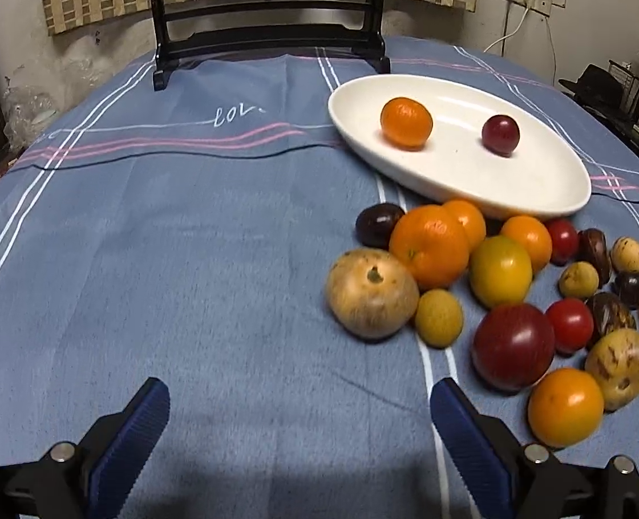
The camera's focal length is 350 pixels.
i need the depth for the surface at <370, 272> 16.2 centimeters.
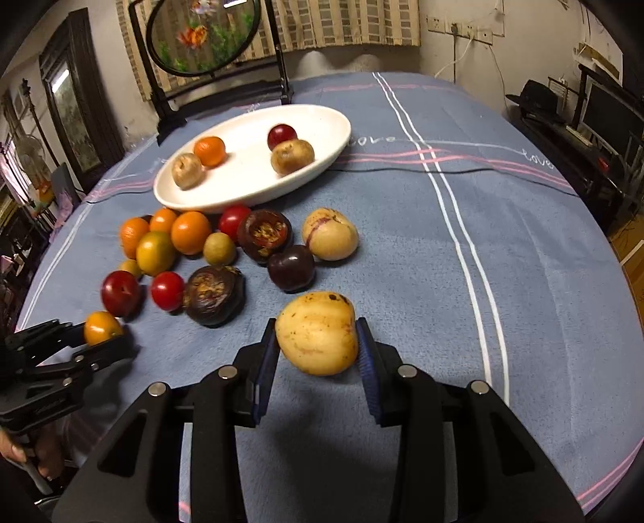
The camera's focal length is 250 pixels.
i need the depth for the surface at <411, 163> 23.6 centimeters.
